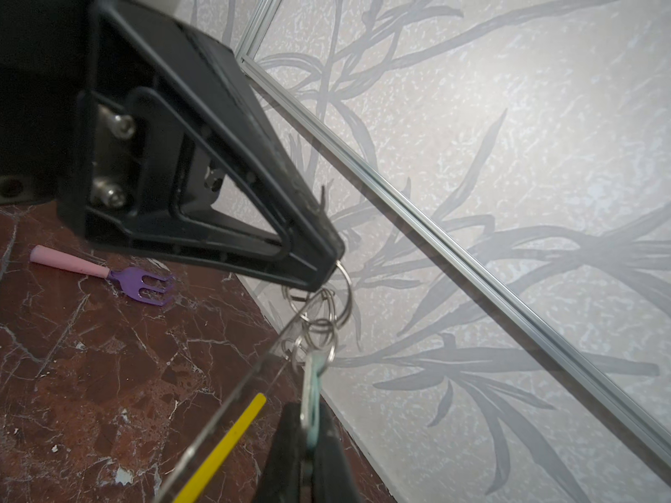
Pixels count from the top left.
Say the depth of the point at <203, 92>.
Somewhere near 6.8 cm.
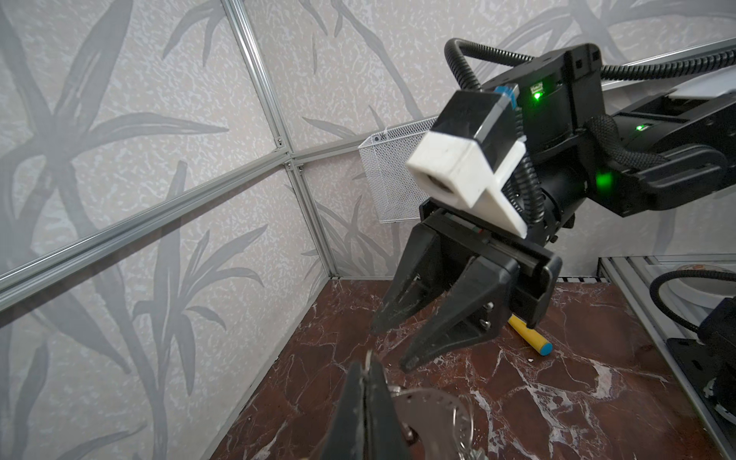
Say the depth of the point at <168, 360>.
Somewhere near 45.3 cm.
